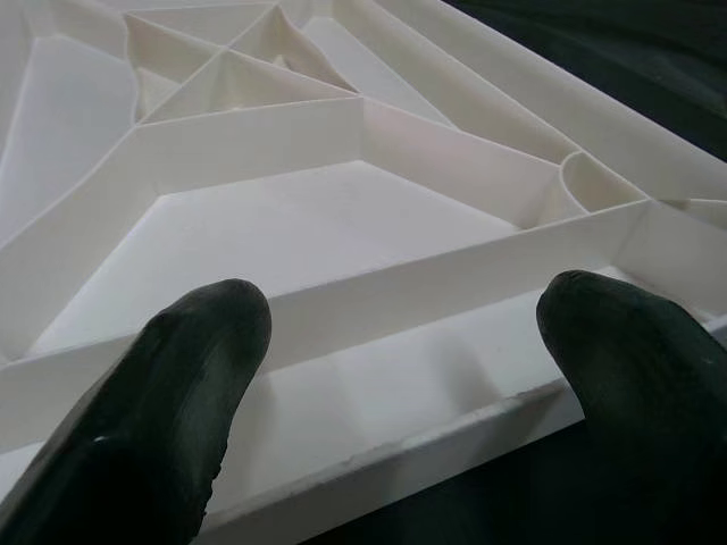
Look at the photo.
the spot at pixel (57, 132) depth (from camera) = 21.4 centimetres
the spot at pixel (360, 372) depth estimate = 14.1 centimetres
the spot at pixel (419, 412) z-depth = 13.2 centimetres
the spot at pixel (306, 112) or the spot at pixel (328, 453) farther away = the spot at pixel (306, 112)
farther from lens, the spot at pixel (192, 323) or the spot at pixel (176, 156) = the spot at pixel (176, 156)
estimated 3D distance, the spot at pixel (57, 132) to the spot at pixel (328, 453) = 19.9 centimetres
